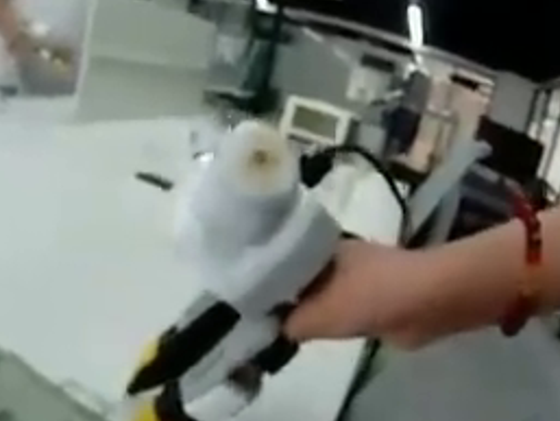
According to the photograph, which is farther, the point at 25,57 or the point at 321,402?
the point at 25,57

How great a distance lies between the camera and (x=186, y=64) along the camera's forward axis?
1.51 meters

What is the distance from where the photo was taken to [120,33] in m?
1.15

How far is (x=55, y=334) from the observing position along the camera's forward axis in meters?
0.33

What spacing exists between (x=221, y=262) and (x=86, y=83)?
105.5 centimetres

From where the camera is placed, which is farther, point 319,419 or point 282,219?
point 319,419

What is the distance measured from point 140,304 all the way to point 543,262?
1.145 feet

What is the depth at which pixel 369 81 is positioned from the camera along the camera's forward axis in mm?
5294

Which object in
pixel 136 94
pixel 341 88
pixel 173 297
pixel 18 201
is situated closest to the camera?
pixel 173 297

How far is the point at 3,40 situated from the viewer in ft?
4.06

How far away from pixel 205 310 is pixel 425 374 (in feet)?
0.58

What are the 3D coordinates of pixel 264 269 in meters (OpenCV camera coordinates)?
(-0.007, 0.027, 0.210)

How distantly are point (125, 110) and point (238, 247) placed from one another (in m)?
1.20

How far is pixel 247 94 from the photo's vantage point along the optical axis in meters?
2.11

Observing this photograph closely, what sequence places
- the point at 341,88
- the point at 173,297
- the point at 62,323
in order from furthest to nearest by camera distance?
the point at 341,88 > the point at 173,297 > the point at 62,323

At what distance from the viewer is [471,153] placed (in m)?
1.16

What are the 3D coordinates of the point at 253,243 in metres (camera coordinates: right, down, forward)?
(-0.012, 0.014, 0.207)

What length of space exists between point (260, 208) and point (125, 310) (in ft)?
0.85

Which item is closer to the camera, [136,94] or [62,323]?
[62,323]

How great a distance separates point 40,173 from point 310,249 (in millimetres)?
612

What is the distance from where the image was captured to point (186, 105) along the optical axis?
5.254 ft

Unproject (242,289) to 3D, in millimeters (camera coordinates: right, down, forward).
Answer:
(-17, 36, 214)

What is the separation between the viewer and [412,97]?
4947mm
